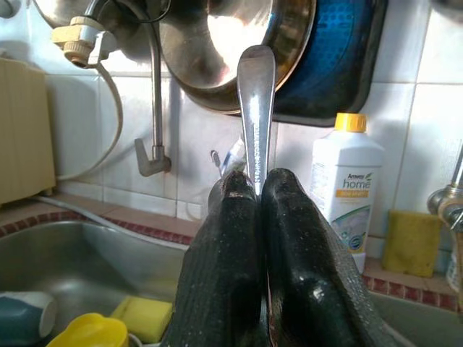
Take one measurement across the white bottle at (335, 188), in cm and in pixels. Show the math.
Physical size: about 8.5 cm
Opposite edges: (310, 184), (374, 196)
Size in pixels = sqrt((374 - 310)^2 + (196 - 184)^2) = 65 px
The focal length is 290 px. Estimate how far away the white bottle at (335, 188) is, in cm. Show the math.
Depth = focal length * physical size / size in pixels = 290 * 8.5 / 65 = 37.9 cm
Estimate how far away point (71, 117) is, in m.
0.645
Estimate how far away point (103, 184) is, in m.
0.646
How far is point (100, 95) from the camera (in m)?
0.610
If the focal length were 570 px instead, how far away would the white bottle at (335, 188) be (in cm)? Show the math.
Depth = focal length * physical size / size in pixels = 570 * 8.5 / 65 = 74.5 cm
